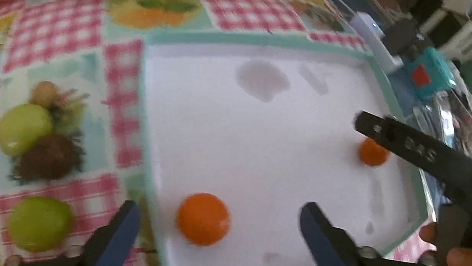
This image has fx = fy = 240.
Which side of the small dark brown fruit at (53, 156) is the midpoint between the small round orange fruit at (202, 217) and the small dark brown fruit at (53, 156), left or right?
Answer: right
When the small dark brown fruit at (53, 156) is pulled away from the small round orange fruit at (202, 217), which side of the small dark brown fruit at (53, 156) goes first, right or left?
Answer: left
